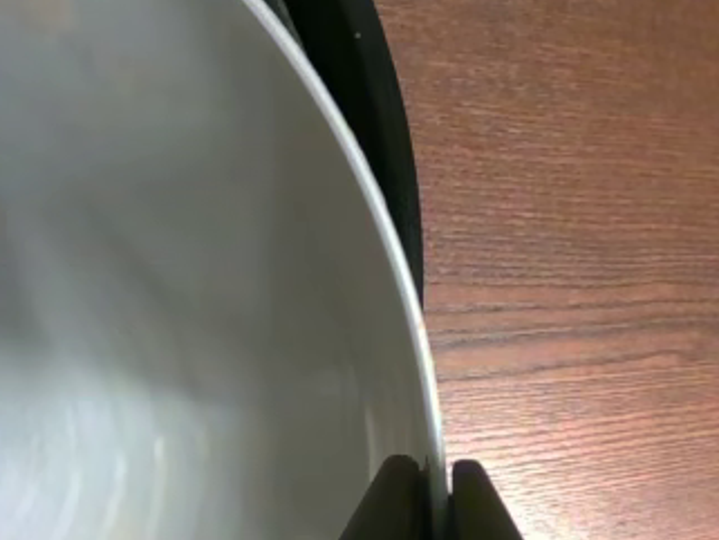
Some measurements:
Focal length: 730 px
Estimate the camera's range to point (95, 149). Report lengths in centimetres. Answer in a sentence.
Relative to the camera, point (95, 149) sits at a depth of 11.6 centimetres.
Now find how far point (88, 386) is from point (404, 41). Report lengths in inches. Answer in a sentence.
Point (88, 386) lies at a distance from point (404, 41) of about 5.2 inches.
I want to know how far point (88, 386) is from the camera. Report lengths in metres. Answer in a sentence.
Measured from the camera, point (88, 386) is 0.125 metres away.
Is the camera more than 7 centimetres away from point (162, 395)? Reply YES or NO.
YES
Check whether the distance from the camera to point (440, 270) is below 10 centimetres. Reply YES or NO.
NO
